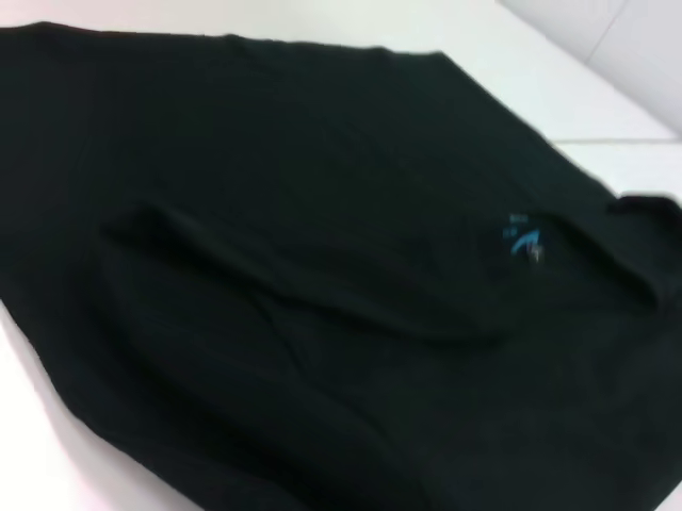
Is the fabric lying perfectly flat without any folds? No, it has several folds and creases.
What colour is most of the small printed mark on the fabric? Bright blue
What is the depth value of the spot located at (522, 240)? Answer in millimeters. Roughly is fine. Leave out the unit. 445
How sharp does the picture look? Soft and slightly blurry
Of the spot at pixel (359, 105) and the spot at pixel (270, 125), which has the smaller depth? spot at pixel (270, 125)
